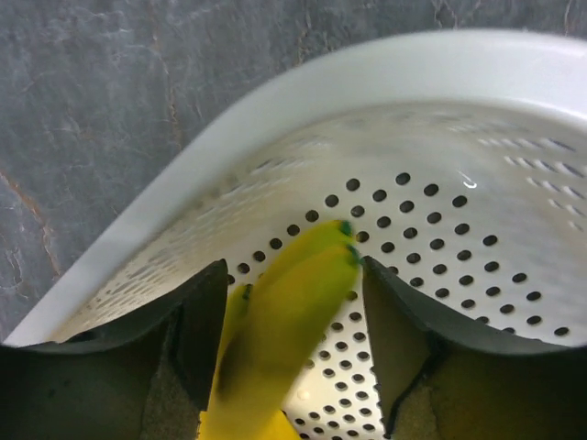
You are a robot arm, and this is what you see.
Operator: At what distance from the camera does the point at <469, 310> appear?
Robot: Maybe 6 inches.
Operator: Estimate depth: the point at <230, 279>.
Robot: Roughly 7 inches from the viewpoint.
Operator: I'd like the distance from the camera to the point at <11, 254>.
Robot: I'd estimate 9 inches.
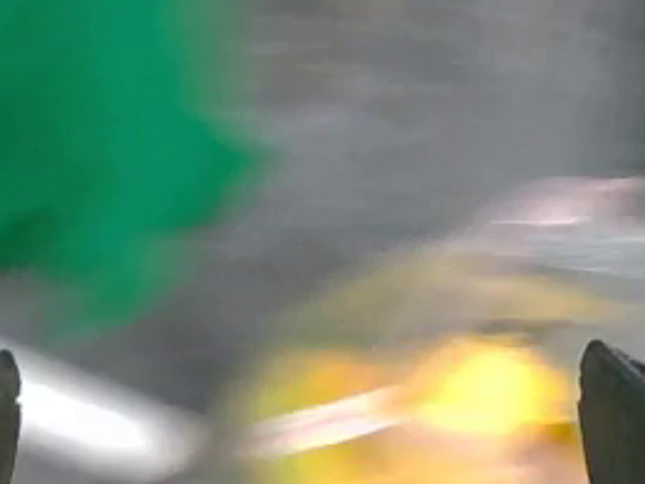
Operator: At what distance from the camera does the point at <410, 413> appear?
Robot: Maybe 16 inches.
Operator: Estimate depth: the point at <370, 202>.
Robot: Roughly 23 inches from the viewpoint.
Operator: I'd like the distance from the camera to the point at <405, 438>.
Robot: I'd estimate 16 inches.
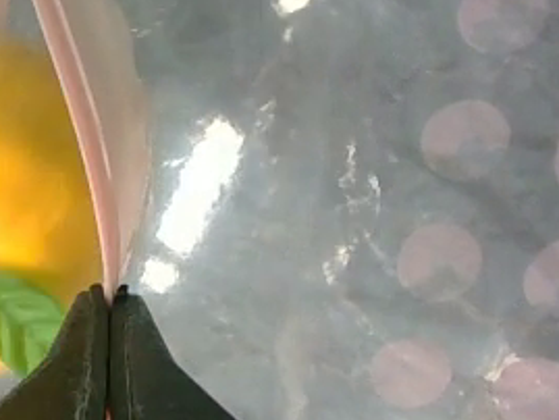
Operator: At what distance from the camera does the point at <456, 67> appear?
Robot: Maybe 12 inches.
Operator: Estimate depth: the point at <539, 61>.
Robot: Roughly 12 inches from the viewpoint.
Operator: I'd like the distance from the camera to the point at <289, 206>.
Robot: I'd estimate 13 inches.
